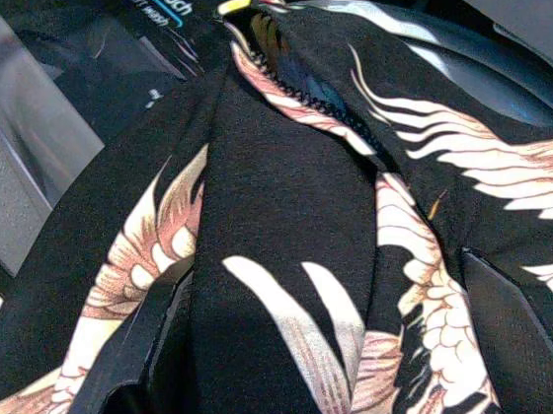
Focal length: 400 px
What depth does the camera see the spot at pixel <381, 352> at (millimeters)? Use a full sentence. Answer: From where the picture was taken, the spot at pixel <381, 352> is about 96 mm away.
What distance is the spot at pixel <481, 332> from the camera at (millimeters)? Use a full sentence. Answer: From the lens, the spot at pixel <481, 332> is about 97 mm away.
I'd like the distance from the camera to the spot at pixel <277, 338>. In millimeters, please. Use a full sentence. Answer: The spot at pixel <277, 338> has a depth from the camera of 86 mm.
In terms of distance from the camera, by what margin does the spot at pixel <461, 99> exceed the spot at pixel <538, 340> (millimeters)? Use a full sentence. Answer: From the viewpoint, the spot at pixel <461, 99> is farther than the spot at pixel <538, 340> by approximately 52 mm.
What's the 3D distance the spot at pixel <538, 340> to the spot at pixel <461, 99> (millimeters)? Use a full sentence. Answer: Going straight from the spot at pixel <538, 340> to the spot at pixel <461, 99> covers 80 mm.
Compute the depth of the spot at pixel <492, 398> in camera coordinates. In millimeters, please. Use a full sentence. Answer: Relative to the camera, the spot at pixel <492, 398> sits at a depth of 89 mm.
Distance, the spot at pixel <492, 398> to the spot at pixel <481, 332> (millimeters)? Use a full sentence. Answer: The real-world distance between the spot at pixel <492, 398> and the spot at pixel <481, 332> is approximately 15 mm.
